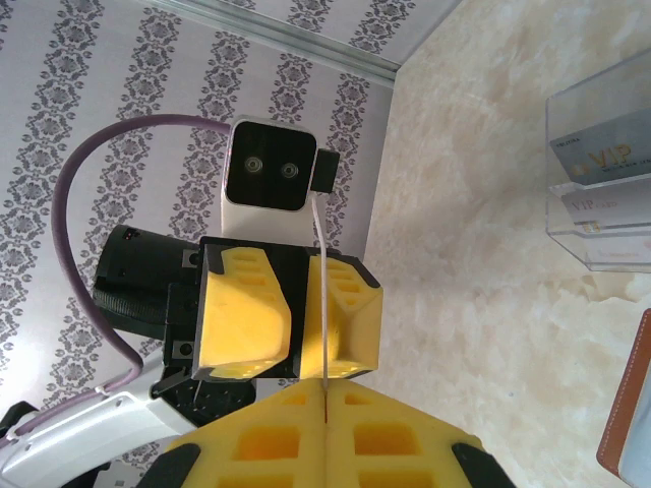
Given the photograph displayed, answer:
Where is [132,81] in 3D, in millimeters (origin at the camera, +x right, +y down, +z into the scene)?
(-369, -319, 758)

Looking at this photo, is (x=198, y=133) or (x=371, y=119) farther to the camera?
(x=371, y=119)

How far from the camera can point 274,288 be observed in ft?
0.480

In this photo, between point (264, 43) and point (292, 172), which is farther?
point (264, 43)

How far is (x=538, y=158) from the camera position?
0.378 metres

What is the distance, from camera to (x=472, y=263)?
0.444 meters

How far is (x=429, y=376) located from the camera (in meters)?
0.479

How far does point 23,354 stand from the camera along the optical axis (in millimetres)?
687

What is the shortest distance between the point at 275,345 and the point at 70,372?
745 mm

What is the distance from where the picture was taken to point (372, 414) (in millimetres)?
73

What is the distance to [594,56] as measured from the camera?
13.31 inches

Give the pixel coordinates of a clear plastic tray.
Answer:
(600,173)

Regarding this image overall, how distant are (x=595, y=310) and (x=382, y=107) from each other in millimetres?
703

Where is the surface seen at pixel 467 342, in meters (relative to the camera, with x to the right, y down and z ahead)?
(0.150, 0.099, 0.423)

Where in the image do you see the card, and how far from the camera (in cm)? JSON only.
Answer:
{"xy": [623, 148], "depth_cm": 24.3}

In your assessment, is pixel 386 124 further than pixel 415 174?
Yes

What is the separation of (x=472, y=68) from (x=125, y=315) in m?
0.514

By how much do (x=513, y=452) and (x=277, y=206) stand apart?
295 mm

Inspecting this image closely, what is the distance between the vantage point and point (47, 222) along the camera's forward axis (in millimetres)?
708
